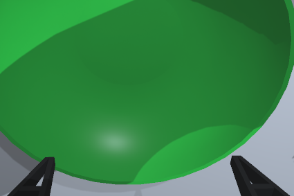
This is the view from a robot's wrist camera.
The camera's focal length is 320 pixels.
The bowl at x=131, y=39 sits 210 mm from the camera.
